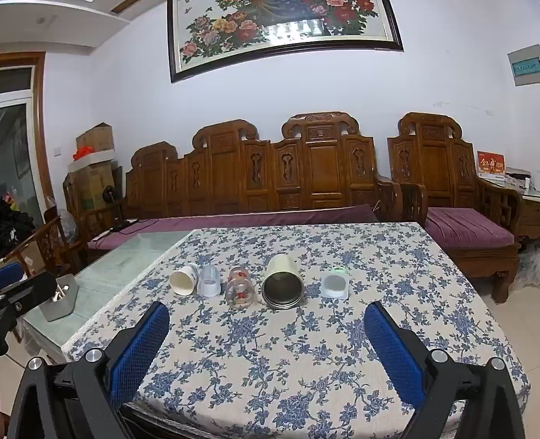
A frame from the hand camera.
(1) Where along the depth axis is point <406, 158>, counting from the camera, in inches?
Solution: 55.5 in
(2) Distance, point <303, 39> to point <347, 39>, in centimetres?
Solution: 31.4 cm
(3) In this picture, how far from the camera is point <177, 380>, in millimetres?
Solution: 321 mm
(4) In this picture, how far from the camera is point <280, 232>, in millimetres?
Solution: 939 mm
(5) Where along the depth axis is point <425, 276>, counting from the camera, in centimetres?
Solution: 51.9 cm
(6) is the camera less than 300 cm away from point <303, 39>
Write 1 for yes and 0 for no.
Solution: 1
